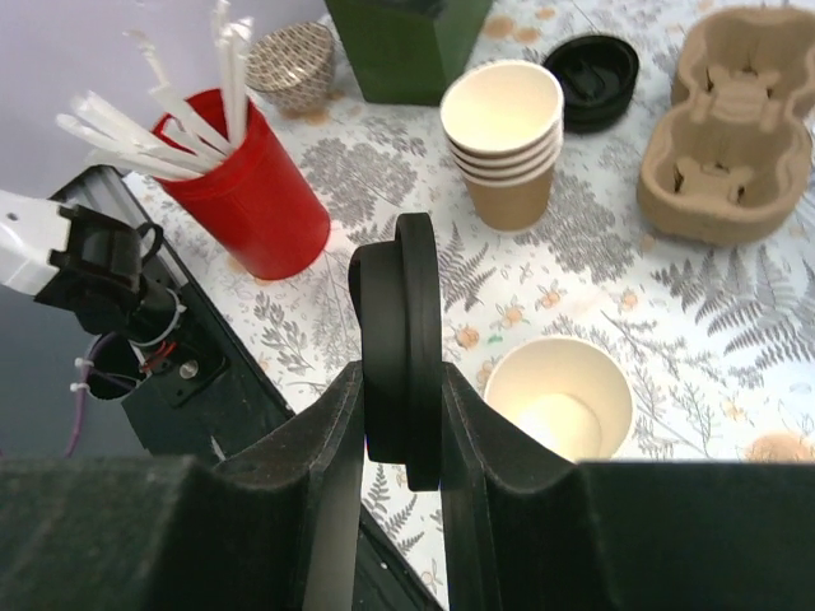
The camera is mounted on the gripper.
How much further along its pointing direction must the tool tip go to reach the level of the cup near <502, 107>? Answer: About 28.3 centimetres
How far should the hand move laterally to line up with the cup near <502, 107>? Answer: Right 7.2 centimetres
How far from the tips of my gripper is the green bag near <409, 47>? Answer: About 44.9 centimetres
